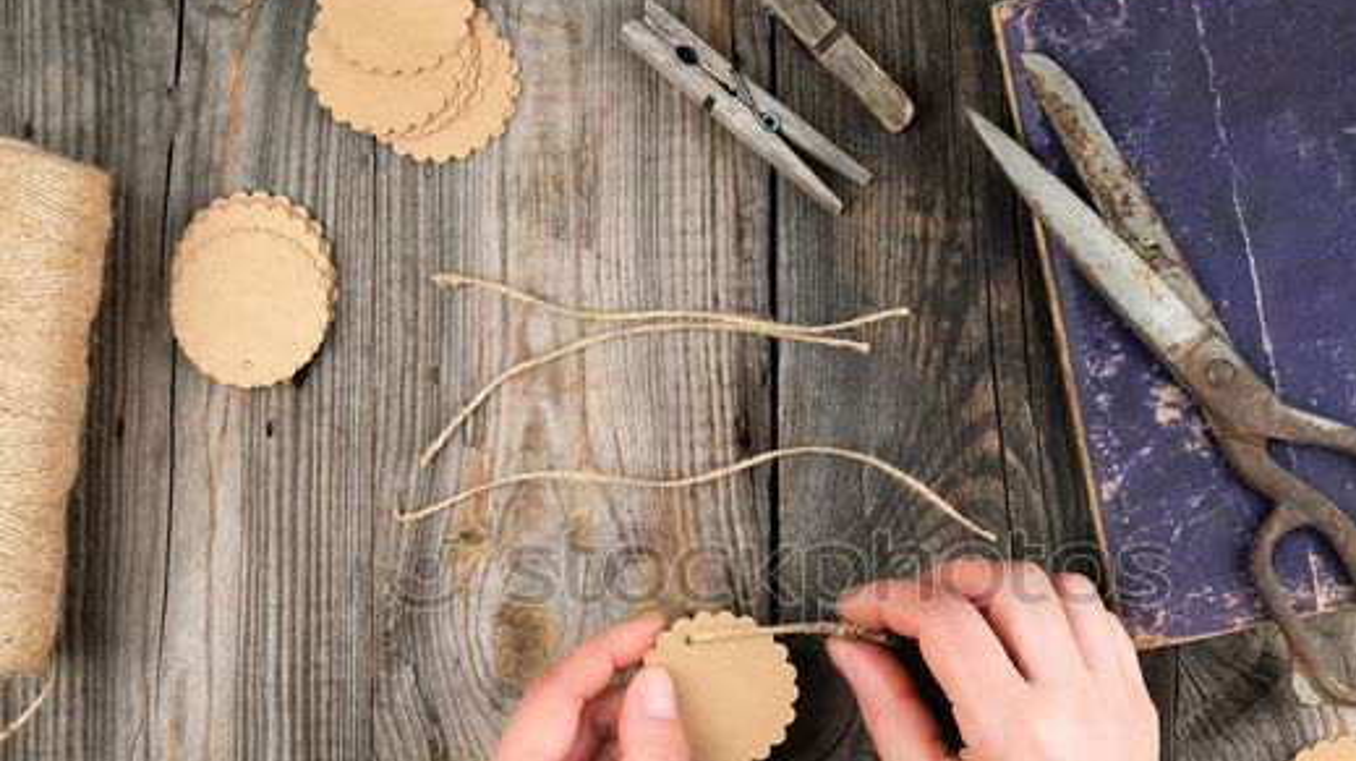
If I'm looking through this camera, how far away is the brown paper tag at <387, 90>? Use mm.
514 mm
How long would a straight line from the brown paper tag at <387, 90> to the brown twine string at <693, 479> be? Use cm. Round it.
14 cm
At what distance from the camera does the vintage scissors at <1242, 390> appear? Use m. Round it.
0.48 m
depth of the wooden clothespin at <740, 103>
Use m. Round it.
0.50 m
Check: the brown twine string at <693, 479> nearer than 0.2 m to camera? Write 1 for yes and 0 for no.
0
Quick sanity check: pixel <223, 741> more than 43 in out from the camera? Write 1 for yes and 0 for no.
0
